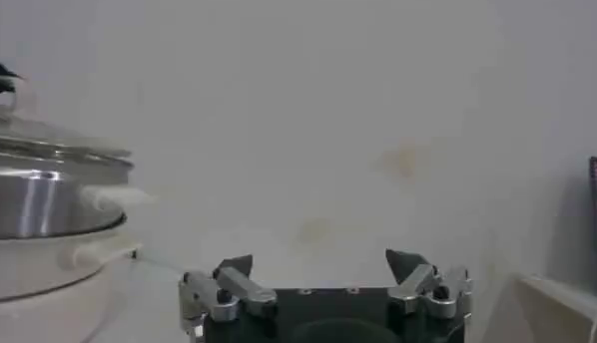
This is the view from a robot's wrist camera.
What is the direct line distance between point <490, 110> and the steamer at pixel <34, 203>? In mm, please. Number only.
719

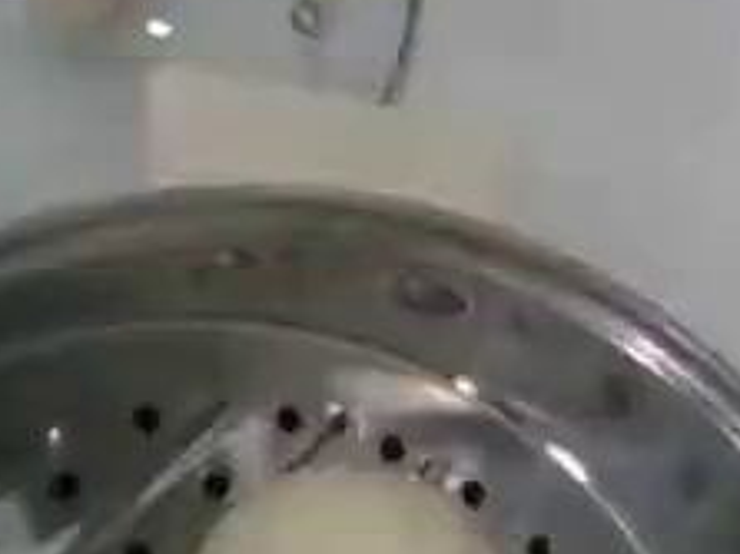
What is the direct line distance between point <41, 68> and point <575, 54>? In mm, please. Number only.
236

